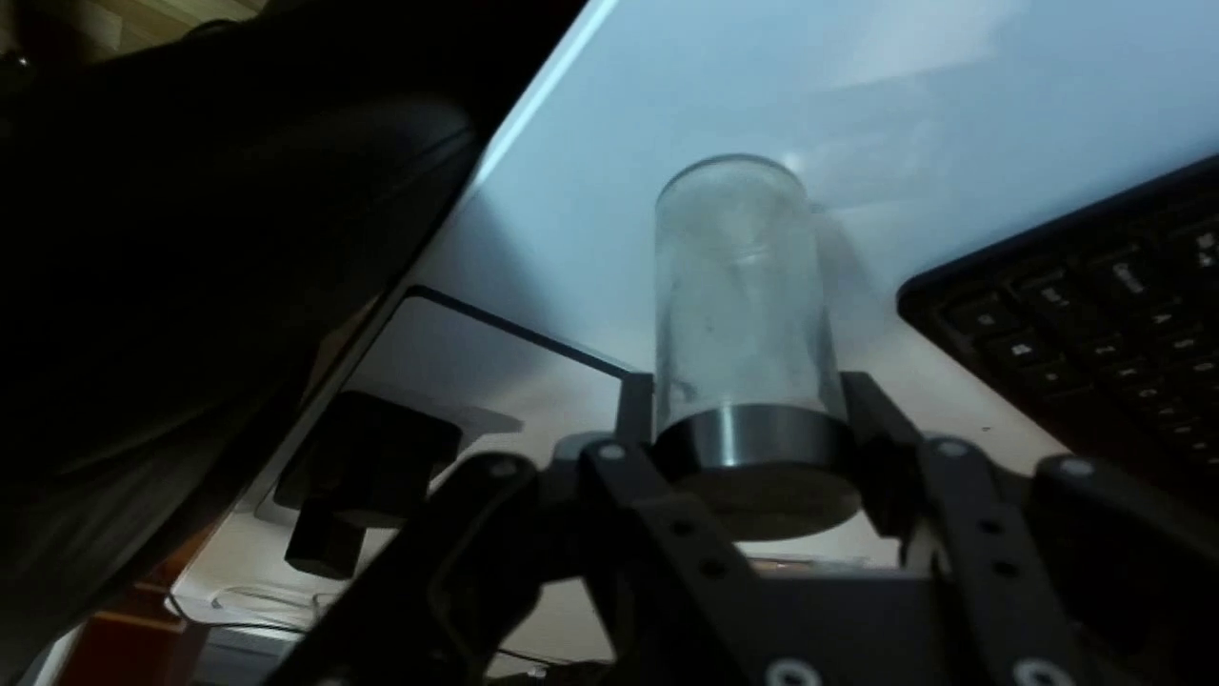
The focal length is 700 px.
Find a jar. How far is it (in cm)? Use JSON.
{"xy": [742, 314], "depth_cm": 15.6}
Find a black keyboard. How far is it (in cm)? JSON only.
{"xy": [1123, 324], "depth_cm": 21.4}
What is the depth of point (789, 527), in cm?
15.6
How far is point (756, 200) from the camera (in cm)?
18.0
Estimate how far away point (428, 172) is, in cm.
19.9
